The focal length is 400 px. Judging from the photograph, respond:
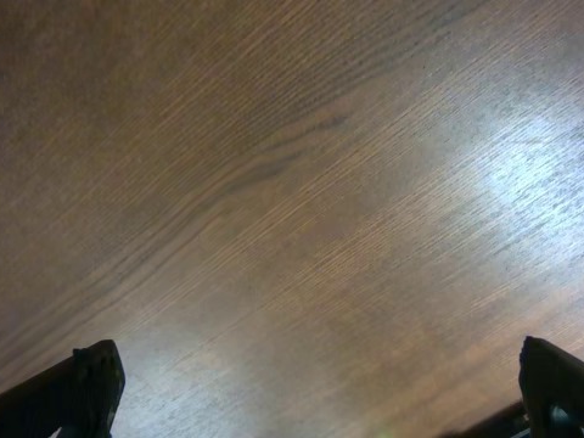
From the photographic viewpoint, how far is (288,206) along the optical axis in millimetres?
267

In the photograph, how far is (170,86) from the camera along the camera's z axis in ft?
0.77

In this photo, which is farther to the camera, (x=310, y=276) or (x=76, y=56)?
(x=310, y=276)

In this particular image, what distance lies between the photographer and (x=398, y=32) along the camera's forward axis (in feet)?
0.73

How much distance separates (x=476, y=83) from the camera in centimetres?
23.4

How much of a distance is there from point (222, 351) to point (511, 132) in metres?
0.27

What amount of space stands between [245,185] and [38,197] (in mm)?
134

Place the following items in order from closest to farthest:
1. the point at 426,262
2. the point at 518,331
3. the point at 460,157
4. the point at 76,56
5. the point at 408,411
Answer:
the point at 76,56
the point at 460,157
the point at 426,262
the point at 518,331
the point at 408,411

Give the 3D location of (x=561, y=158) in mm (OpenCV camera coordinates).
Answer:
(181, -40, 254)

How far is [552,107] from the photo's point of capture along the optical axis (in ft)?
0.79

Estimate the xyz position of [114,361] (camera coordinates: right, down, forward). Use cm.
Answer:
(-4.2, 3.4, 9.5)

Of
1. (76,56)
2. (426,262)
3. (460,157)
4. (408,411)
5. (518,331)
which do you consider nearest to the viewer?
(76,56)

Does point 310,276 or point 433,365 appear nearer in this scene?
point 310,276

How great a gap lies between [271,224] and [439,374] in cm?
20.3

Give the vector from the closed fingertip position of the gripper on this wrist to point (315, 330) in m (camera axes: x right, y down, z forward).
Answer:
(0.015, 0.054, 0.217)

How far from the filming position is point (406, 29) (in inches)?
8.71

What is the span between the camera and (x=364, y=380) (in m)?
0.34

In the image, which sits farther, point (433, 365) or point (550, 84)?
point (433, 365)

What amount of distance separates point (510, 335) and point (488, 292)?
0.170ft

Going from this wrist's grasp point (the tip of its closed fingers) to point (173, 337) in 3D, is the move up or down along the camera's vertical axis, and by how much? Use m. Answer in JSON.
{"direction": "down", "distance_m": 0.058}

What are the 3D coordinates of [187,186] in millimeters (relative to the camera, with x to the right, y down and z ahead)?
(-67, -21, 260)

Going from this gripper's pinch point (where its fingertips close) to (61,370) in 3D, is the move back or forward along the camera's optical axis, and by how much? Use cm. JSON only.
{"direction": "back", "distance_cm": 1.7}

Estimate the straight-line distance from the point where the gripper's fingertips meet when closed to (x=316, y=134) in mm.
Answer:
175

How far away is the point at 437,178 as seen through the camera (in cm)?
25.9

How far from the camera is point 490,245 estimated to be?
281 mm

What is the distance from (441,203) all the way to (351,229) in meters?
0.06

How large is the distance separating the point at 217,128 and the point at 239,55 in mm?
45
